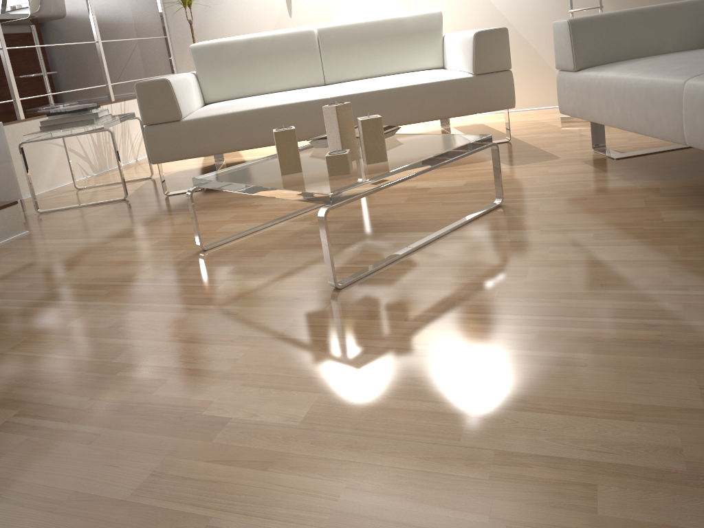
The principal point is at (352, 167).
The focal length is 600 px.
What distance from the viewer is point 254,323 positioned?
143cm

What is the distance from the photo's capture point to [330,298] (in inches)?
59.3

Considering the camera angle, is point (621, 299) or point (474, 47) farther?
point (474, 47)

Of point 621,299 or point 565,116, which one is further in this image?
point 565,116

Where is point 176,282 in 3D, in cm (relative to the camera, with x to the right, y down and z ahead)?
(-52, 34, 178)

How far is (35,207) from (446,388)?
266cm

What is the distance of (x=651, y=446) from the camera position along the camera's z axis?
0.85 metres

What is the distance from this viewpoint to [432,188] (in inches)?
94.4

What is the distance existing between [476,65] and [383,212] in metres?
1.05

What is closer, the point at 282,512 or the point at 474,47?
the point at 282,512

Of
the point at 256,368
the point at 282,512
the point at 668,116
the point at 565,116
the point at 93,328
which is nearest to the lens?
the point at 282,512

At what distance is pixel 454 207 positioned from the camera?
2.10 meters

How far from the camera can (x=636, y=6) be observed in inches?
143

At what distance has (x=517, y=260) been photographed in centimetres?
156

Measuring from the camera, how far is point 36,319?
5.44 feet

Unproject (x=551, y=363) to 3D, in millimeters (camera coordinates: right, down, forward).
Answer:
(360, 353, 1085)

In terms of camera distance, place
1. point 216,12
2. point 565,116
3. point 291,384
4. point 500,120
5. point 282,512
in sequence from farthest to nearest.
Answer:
point 216,12, point 500,120, point 565,116, point 291,384, point 282,512

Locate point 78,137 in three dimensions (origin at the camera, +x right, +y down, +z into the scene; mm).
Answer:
(-1784, -199, 3921)

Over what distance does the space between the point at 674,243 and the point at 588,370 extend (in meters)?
0.65

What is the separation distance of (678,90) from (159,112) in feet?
6.94

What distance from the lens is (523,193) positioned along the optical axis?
2149 millimetres

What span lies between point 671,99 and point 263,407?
140 centimetres

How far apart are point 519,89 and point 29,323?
3.23 meters
